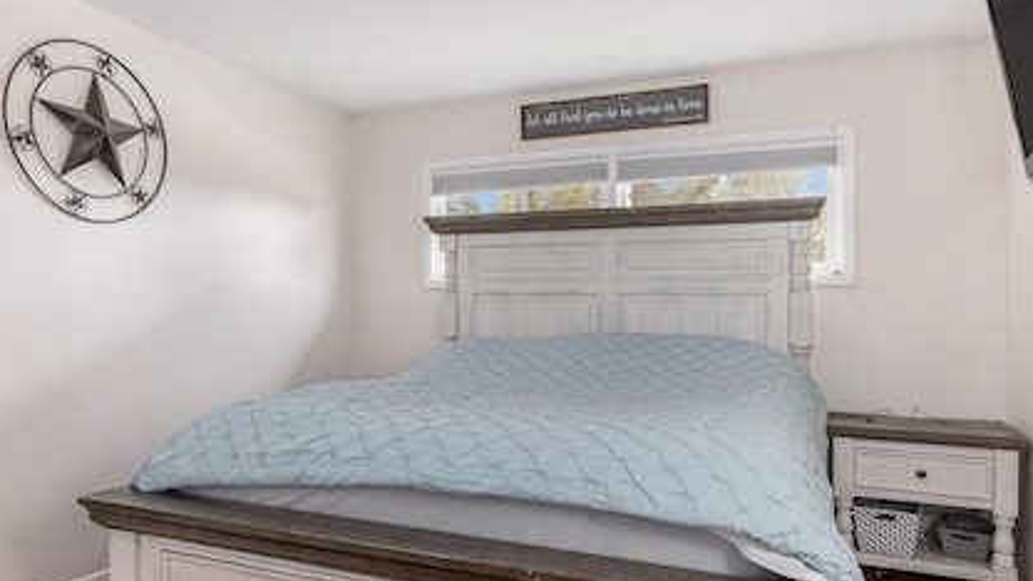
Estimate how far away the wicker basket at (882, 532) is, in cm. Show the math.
Edge pixels: (851, 529), (922, 529)
Actual size ~ 28.2 cm
Size in the image = 922 - 851 = 71 px
Focal length ~ 680 px
Depth = focal length * actual size / size in the image = 680 * 28.2 / 71 = 270.1 cm
